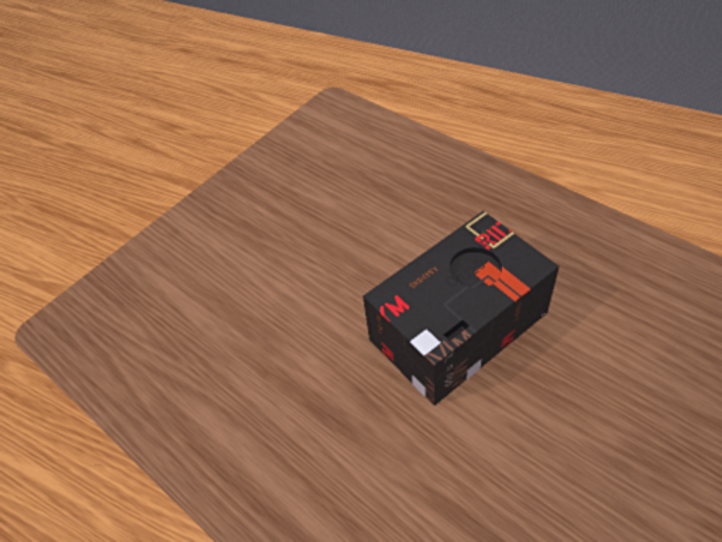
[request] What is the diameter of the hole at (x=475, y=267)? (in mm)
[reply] about 38mm
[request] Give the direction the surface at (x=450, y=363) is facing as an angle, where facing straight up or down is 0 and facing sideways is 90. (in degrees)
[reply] about 90°
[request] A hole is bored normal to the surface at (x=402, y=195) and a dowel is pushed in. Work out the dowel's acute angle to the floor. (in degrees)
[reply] about 90°
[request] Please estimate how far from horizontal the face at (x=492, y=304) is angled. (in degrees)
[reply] about 0°
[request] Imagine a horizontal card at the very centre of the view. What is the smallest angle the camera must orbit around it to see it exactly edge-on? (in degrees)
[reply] about 52°
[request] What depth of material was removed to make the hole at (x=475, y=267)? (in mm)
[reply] about 6mm
